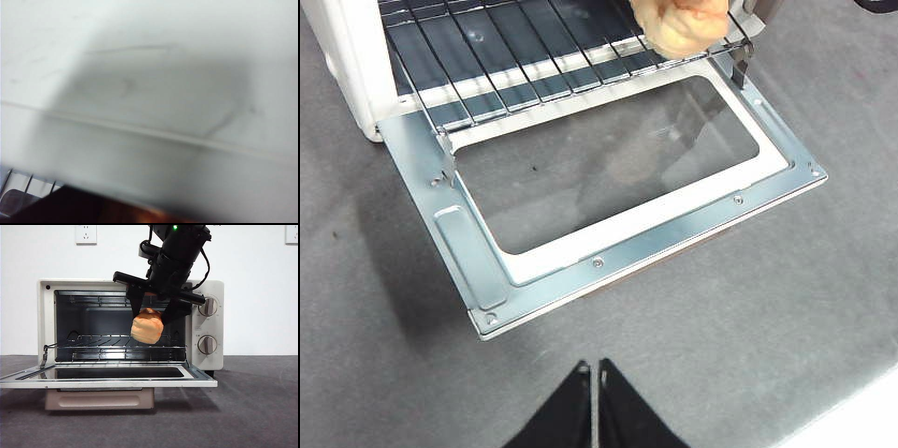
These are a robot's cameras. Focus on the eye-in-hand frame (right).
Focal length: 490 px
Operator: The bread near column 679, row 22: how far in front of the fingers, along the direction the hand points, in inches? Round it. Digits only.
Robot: 9
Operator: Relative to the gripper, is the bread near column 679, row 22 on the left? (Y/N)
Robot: N
